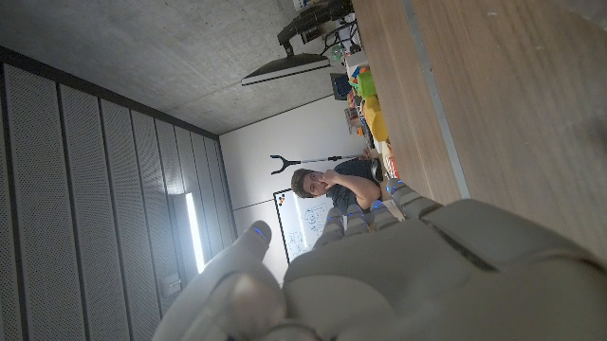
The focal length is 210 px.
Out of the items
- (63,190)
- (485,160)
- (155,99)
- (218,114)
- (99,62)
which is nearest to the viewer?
(485,160)

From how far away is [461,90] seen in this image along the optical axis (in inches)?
7.46

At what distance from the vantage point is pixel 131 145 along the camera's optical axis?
1.473m

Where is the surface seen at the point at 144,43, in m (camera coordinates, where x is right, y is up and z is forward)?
(-0.874, 0.694, 1.149)

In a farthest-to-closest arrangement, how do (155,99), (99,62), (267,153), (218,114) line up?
(267,153)
(218,114)
(155,99)
(99,62)

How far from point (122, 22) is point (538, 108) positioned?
1506 millimetres

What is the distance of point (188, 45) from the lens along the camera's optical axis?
1230mm

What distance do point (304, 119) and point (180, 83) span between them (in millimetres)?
1183

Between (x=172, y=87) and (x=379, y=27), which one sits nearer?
(x=379, y=27)

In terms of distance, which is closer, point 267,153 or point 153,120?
point 153,120

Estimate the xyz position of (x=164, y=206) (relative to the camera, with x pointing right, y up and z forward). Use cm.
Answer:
(-106.8, -17.5, 160.4)

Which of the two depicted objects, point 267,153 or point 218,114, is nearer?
point 218,114

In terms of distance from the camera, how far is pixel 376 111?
0.579 meters

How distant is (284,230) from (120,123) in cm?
143.3

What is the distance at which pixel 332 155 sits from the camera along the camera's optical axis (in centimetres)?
219.5

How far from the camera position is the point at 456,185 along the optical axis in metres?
0.239

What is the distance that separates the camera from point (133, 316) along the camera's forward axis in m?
1.239

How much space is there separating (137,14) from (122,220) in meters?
1.057

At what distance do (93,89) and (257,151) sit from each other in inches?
52.67

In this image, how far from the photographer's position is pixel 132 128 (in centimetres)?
150.8

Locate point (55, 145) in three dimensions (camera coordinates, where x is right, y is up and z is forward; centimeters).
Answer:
(-129.4, 17.0, 109.2)

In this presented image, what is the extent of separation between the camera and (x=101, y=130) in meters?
1.319

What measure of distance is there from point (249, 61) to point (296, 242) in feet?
4.638
